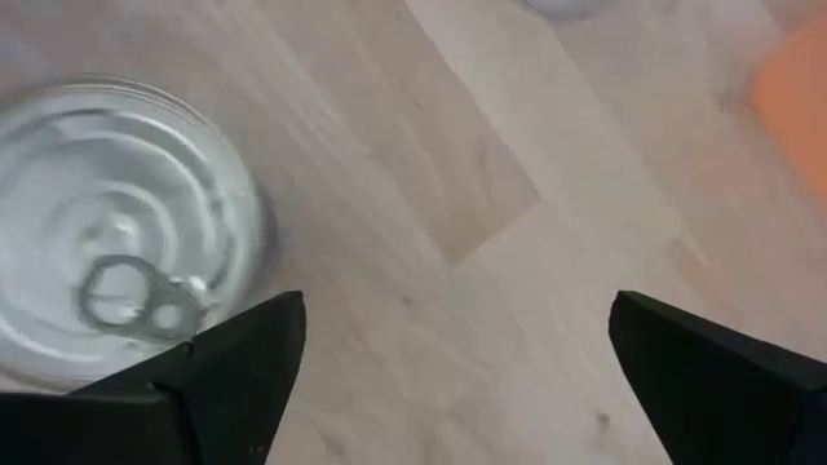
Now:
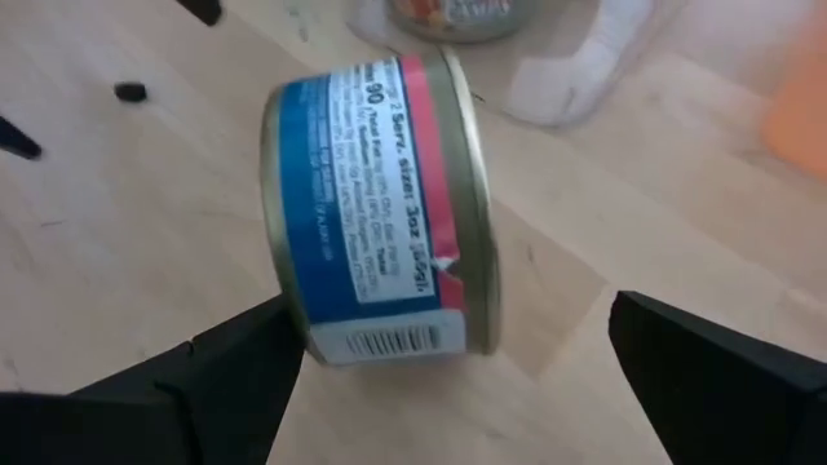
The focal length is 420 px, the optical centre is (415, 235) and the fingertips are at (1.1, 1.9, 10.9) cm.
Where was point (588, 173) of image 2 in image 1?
[566, 81]
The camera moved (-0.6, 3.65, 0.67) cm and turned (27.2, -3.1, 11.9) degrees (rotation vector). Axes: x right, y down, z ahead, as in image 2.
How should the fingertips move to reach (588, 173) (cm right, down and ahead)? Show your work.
Same point in image 1: (566, 81)
Lens distortion: small
Without the rotation = (566, 81) rotated by (-27.2, 3.1, -11.9) degrees = (567, 256)
Shift in y = 256 - 173 = 83 px
Pixels from centre = 256 - 235 = 21 px
Depth = (focal length * move down - pixels from centre * move ahead) / shift = (420 * 3.65 - 21 * 0.67) / 83 = (1533 - 14.07) / 83 = 1518.93 / 83 = 18.3 cm
Right of the camera = (x - centre x) * depth / focal length = (588 - 415) * 18.3 / 420 = 7.5 cm
Down from the camera = (y - centre y) * depth / focal length = (173 - 235) * 18.3 / 420 = -2.7 cm
Offset = (right, down, depth) - fingertips = (7.5, -2.7, 18.3) - (1.1, 1.9, 10.9) = (6.4, -4.6, 7.4) cm
Between the fingers? no
